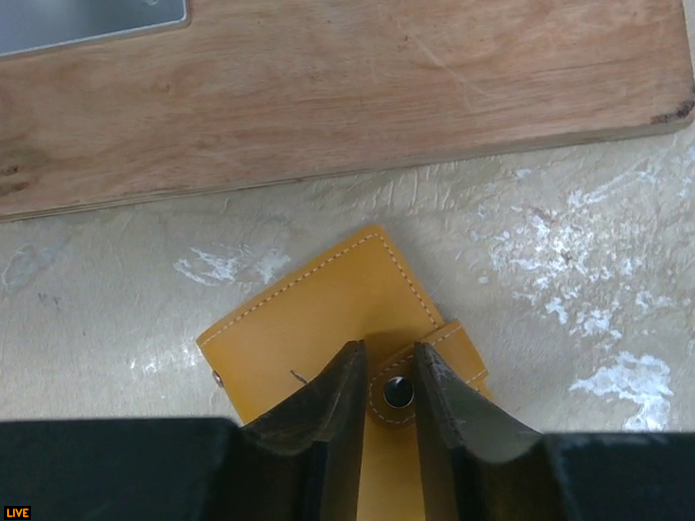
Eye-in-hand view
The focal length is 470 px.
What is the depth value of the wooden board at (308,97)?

173 millimetres.

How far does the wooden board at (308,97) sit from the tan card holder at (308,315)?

78 millimetres.

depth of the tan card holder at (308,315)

158 millimetres.

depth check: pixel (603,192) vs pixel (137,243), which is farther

Pixel (137,243).

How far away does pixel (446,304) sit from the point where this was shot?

167 millimetres.

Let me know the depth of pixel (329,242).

176 millimetres.

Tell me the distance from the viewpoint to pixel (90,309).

195 millimetres.

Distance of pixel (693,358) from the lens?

150 millimetres.

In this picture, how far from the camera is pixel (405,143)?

165 millimetres.

